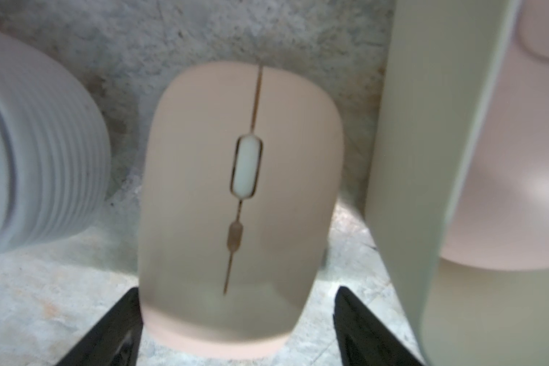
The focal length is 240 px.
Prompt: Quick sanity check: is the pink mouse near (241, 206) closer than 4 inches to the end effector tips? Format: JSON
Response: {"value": true}

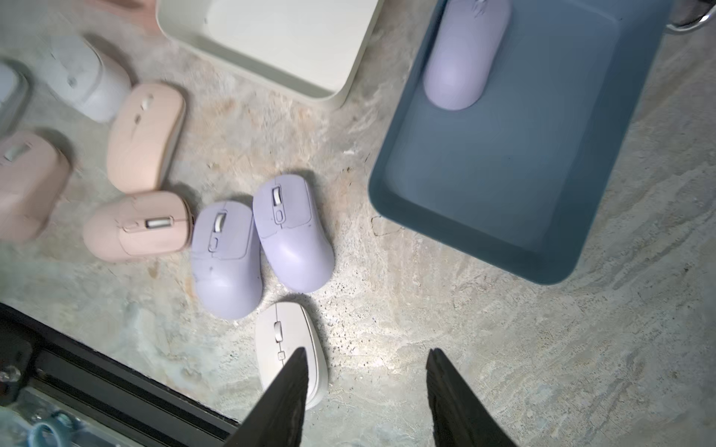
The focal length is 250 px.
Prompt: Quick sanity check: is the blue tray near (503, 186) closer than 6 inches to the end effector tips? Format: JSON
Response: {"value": false}

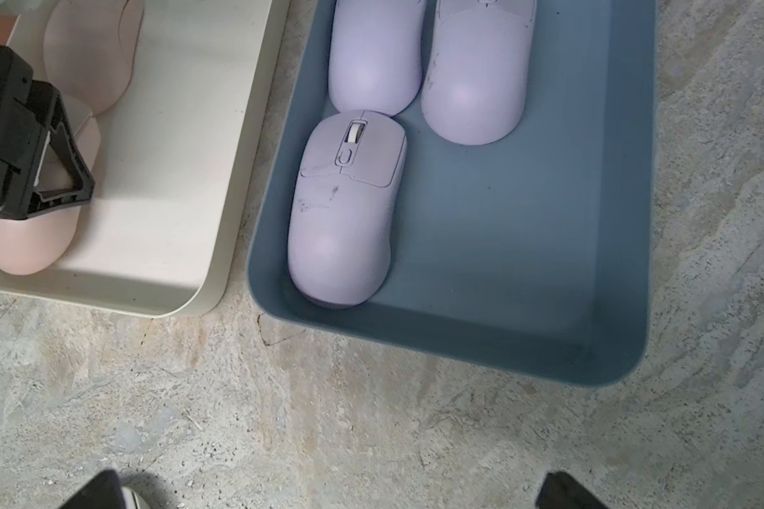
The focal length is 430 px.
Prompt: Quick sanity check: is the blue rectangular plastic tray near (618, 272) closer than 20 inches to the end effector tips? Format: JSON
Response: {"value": true}

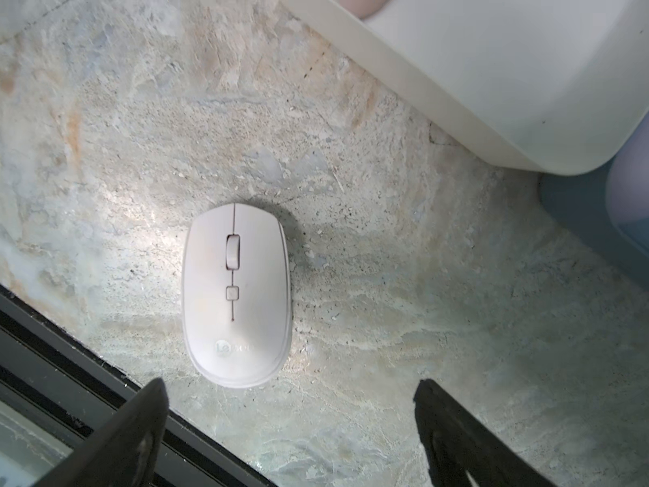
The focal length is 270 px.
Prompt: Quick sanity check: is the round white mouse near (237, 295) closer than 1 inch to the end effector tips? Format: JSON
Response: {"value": false}

